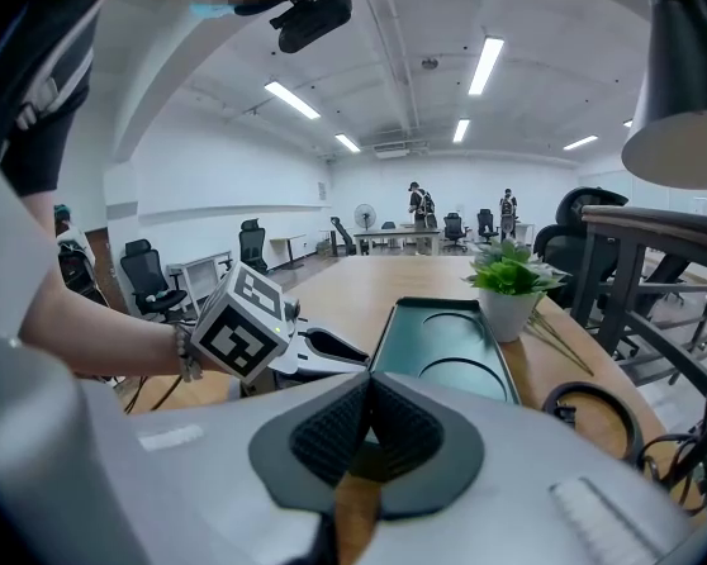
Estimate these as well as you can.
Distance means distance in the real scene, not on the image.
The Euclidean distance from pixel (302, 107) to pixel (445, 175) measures 414.1 centimetres.
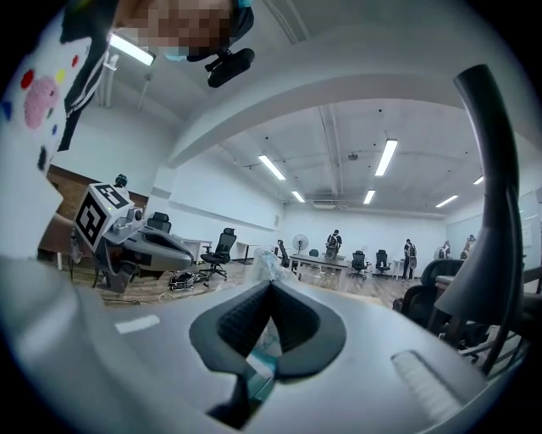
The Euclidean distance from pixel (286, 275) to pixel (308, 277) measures 417.5 centimetres.
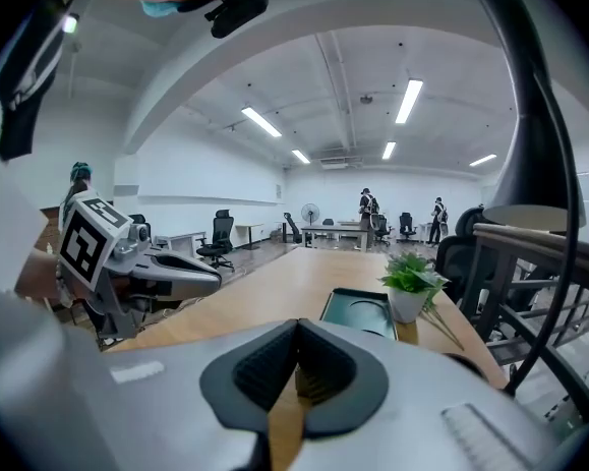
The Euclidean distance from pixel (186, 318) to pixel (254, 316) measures 19.2 centimetres.
